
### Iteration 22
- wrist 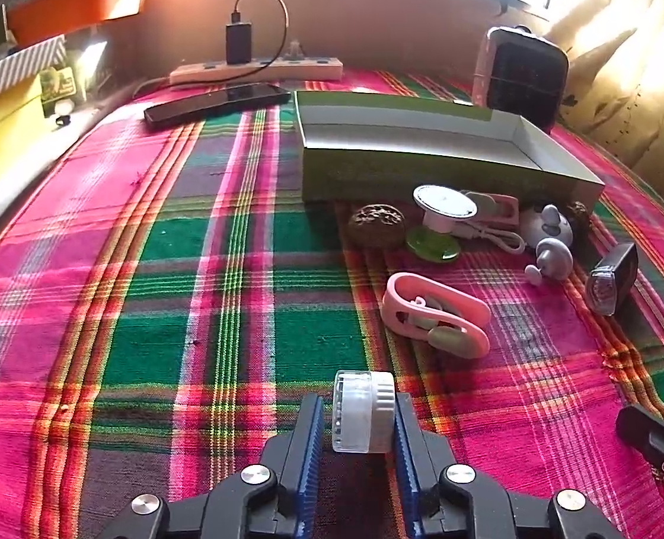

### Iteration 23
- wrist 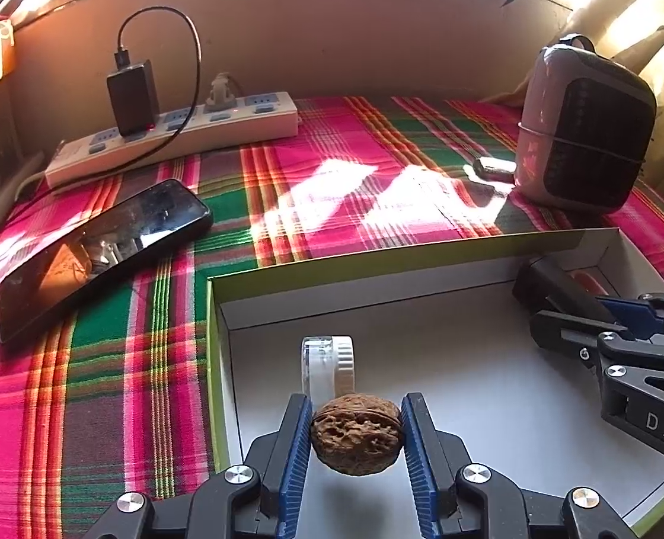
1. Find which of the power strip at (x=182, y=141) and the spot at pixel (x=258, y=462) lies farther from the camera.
The power strip at (x=182, y=141)
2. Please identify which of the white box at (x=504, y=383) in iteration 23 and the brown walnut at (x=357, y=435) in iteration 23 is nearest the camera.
The brown walnut
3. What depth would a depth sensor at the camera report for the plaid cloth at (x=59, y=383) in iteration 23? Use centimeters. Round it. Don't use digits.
Fourteen centimetres
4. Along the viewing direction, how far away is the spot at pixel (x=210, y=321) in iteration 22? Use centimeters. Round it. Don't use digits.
Fifteen centimetres
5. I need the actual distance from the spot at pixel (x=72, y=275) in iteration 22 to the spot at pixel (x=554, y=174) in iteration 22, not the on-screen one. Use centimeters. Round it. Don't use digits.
Thirty-two centimetres
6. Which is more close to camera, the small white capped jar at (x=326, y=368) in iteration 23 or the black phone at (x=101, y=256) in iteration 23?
The small white capped jar
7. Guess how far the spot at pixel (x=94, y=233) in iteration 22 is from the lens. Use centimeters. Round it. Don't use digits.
Twenty centimetres
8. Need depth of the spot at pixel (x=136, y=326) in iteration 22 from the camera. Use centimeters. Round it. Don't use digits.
Fifteen centimetres
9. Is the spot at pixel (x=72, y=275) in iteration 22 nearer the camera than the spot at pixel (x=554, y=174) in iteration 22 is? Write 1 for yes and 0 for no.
1
